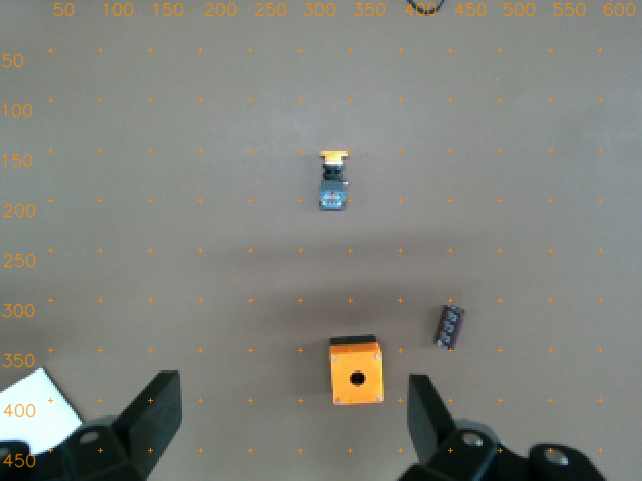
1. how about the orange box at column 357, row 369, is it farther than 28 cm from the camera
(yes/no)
Yes
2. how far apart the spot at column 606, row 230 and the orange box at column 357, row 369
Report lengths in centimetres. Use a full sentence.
Between the spot at column 606, row 230 and the orange box at column 357, row 369, the distance is 43 cm.
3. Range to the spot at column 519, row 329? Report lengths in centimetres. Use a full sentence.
In camera coordinates, the spot at column 519, row 329 has a depth of 60 cm.
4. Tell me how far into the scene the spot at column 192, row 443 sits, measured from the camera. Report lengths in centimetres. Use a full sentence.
Measured from the camera, the spot at column 192, row 443 is 63 cm away.
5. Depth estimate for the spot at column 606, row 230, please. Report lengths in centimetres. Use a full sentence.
The depth at the spot at column 606, row 230 is 58 cm.
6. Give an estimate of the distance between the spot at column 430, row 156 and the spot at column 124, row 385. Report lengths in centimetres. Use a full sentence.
Between the spot at column 430, row 156 and the spot at column 124, row 385, the distance is 59 cm.
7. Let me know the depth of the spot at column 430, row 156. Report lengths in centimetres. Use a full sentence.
The estimated depth of the spot at column 430, row 156 from the camera is 56 cm.
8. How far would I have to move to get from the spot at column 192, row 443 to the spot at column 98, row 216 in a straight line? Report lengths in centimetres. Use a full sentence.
The actual distance between the spot at column 192, row 443 and the spot at column 98, row 216 is close to 39 cm.
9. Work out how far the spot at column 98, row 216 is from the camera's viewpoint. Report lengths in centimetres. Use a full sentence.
In camera coordinates, the spot at column 98, row 216 has a depth of 57 cm.
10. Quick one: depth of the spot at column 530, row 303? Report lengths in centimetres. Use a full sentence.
The camera is separated from the spot at column 530, row 303 by 60 cm.
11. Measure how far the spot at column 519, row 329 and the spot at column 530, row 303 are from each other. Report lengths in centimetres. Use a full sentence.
The vector from the spot at column 519, row 329 to the spot at column 530, row 303 has a length of 4 cm.
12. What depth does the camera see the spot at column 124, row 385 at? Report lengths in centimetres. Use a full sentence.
The range from the camera to the spot at column 124, row 385 is 62 cm.
